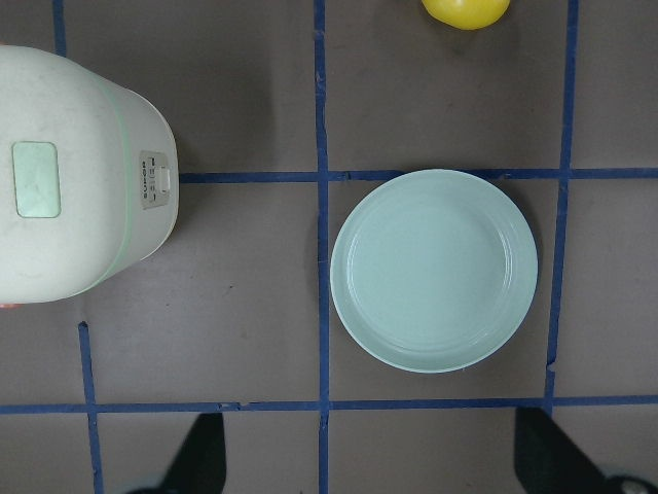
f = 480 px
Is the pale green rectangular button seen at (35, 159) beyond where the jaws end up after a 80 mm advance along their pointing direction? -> yep
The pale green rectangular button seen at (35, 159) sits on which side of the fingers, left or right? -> left
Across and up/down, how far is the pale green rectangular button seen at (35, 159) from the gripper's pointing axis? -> left by 189 mm, then up by 100 mm
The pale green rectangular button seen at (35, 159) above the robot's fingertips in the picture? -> yep
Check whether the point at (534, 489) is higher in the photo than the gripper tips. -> nope
